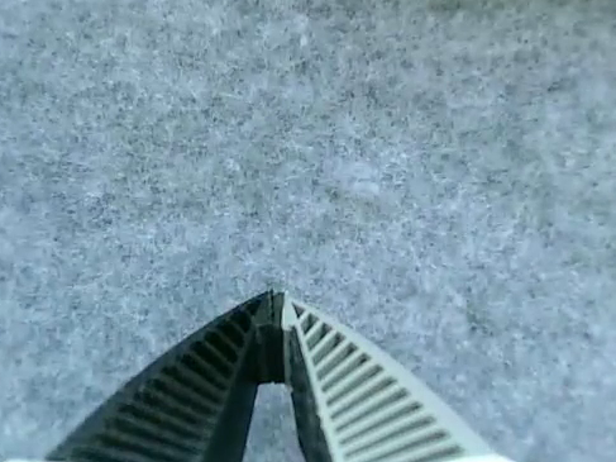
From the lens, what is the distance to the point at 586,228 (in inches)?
5.35

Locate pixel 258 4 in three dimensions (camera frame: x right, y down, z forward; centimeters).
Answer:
(-1.2, -5.3, 13.3)

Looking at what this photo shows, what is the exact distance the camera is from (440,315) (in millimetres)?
140

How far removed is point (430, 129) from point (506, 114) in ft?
0.056

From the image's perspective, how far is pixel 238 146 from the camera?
0.142m

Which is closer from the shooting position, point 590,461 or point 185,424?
point 185,424

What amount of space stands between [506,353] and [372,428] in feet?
0.191

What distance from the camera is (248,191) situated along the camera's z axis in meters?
0.142

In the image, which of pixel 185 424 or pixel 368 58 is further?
pixel 368 58

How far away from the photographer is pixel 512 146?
0.134 m

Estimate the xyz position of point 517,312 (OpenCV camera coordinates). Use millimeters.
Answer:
(50, 19, 139)

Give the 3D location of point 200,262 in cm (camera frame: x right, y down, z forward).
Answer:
(-2.6, 0.8, 13.9)

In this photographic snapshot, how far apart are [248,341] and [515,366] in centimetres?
6.6

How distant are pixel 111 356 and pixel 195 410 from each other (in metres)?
0.048

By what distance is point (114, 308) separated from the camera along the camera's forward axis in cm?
13.8

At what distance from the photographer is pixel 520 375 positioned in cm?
14.0

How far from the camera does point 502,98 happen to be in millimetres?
131

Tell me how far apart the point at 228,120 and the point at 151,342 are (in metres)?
0.057

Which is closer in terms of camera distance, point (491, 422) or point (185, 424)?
point (185, 424)

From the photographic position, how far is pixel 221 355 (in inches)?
4.50

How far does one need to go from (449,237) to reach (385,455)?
6.4cm
